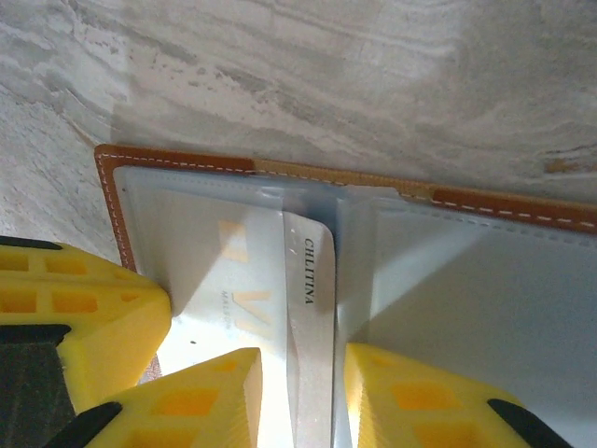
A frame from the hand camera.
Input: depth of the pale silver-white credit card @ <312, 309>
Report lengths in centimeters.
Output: 9.2cm, roughly.
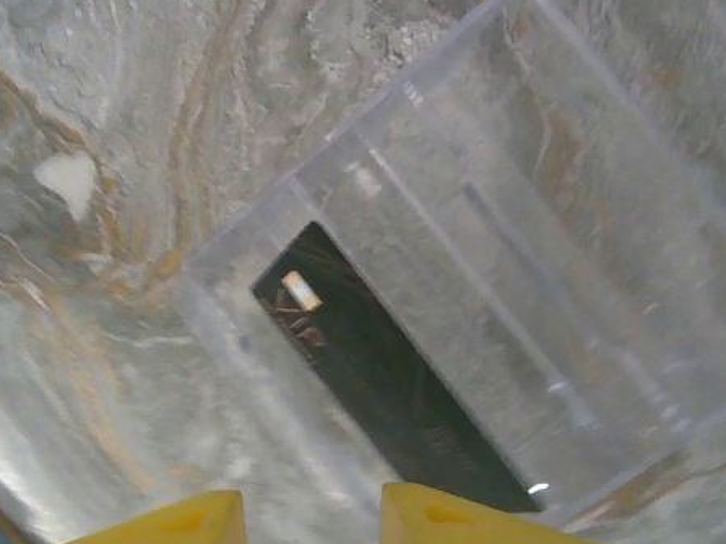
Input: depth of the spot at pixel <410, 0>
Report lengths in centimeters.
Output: 20.2cm, roughly.
